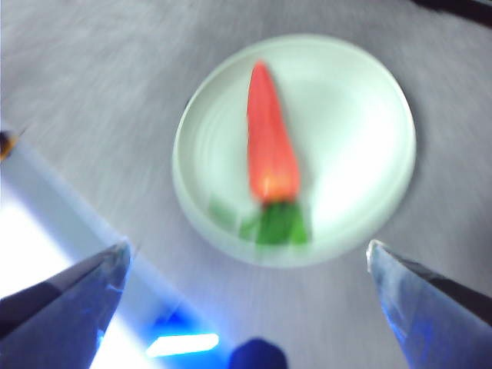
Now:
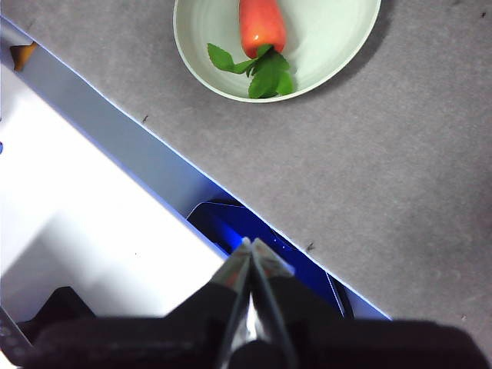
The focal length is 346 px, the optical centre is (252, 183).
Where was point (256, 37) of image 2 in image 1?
[266, 188]
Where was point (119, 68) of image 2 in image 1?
[112, 191]
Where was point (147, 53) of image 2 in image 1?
[145, 176]
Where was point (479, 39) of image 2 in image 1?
out of view
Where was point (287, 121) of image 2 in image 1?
[300, 278]
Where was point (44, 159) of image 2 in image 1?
[20, 287]
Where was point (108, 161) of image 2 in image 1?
hidden
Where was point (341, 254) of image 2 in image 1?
out of view
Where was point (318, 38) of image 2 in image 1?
[337, 182]
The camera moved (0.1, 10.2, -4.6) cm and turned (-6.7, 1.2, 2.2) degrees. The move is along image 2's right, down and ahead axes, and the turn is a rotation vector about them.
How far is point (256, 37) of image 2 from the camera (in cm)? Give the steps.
Match in image 1: (266, 188)
Lens distortion: small
Without the rotation = (266, 188) rotated by (6.7, -1.2, -2.2) degrees = (258, 147)
Shift in y = 147 - 37 = 110 px
Pixels from centre = 147 - 183 = -36 px
Depth = (focal length × move down - pixels from centre × move ahead) / shift = (346 × 10.2 - (-36) × (-4.6)) / 110 = (3529.2 - 165.6) / 110 = 3363.6 / 110 = 30.6 cm
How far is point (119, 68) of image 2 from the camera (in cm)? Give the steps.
Match in image 1: (112, 191)
Lens distortion: small
Without the rotation = (112, 191) rotated by (6.7, -1.2, -2.2) degrees = (103, 156)
Shift in y = 156 - 68 = 88 px
Pixels from centre = 156 - 183 = -27 px
Depth = (focal length × move down - pixels from centre × move ahead) / shift = (346 × 10.2 - (-27) × (-4.6)) / 88 = (3529.2 - 124.2) / 88 = 3405 / 88 = 38.7 cm
